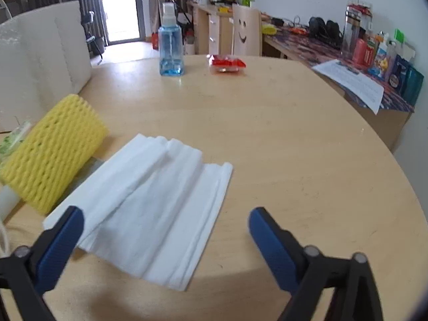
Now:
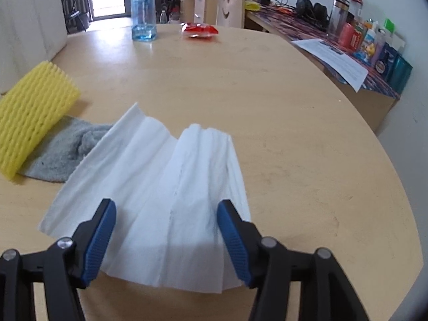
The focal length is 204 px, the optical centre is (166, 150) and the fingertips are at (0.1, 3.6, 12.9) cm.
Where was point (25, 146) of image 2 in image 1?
[59, 182]
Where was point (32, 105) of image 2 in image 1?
[63, 139]
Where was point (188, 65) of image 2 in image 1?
[221, 104]
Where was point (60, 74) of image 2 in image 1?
[88, 108]
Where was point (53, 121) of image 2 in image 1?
[85, 158]
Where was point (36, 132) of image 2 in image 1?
[69, 167]
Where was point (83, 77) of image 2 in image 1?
[114, 115]
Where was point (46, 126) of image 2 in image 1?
[78, 162]
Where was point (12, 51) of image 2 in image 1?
[37, 84]
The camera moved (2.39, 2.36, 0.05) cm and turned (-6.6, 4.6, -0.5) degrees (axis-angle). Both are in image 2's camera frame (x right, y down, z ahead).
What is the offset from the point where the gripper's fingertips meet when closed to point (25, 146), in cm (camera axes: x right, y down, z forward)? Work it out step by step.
Same point in image 1: (59, 182)
Lens distortion: too large to triangulate
Depth by eye ≈ 13.9 cm
Right of the camera ≈ -11.7 cm
Down from the camera ≈ -0.3 cm
From the fingertips = (right, down, depth) - fingertips = (-11.7, -0.3, 13.9) - (0.1, 3.6, 12.9) = (-11.8, -3.9, 1.0) cm
Between the fingers? no
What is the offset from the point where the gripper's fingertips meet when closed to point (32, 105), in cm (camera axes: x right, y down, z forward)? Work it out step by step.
Same point in image 1: (63, 139)
Lens distortion: too large to triangulate
Depth by eye ≈ 14.9 cm
Right of the camera ≈ -11.9 cm
Down from the camera ≈ -3.9 cm
From the fingertips = (right, down, depth) - fingertips = (-11.9, -3.9, 14.9) - (0.1, 3.6, 12.9) = (-12.0, -7.5, 2.0) cm
Between the fingers? no
